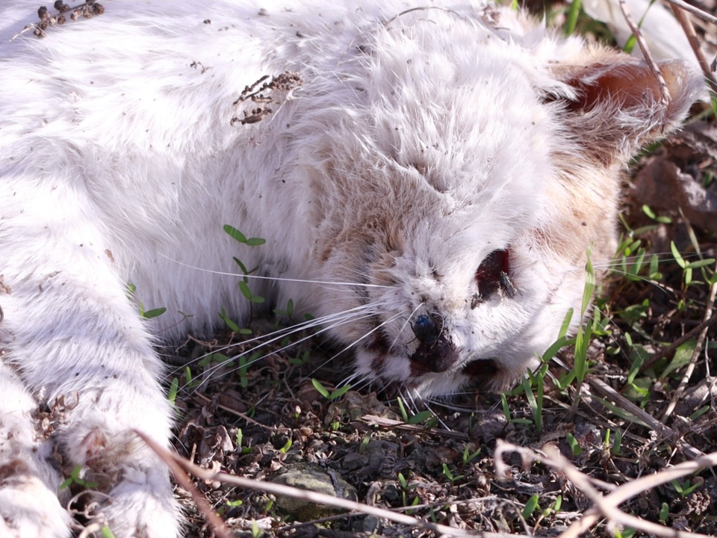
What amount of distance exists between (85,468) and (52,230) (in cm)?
73

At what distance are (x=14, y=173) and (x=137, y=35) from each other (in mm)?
602

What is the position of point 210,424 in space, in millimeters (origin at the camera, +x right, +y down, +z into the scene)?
(-489, 511, 2521)

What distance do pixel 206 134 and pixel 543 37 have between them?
1.29 meters

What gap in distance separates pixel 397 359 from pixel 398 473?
0.39 metres

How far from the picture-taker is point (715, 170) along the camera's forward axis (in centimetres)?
371

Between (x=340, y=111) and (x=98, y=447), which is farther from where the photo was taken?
(x=340, y=111)

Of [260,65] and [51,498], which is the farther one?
[260,65]

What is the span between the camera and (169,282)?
2.66m

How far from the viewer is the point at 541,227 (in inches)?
102

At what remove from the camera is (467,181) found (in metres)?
2.49

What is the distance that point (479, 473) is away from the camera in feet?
7.96

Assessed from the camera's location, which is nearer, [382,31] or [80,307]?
[80,307]

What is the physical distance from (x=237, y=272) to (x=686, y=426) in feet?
5.28

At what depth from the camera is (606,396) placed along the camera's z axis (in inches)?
110

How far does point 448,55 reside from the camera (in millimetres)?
2644

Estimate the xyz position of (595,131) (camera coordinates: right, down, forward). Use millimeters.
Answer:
(825, -481, 2723)

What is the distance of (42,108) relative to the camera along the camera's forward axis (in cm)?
233

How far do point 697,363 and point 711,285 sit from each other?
0.34 meters

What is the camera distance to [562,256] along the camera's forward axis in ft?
8.77

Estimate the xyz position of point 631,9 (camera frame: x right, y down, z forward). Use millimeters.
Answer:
(1308, -1246, 3755)
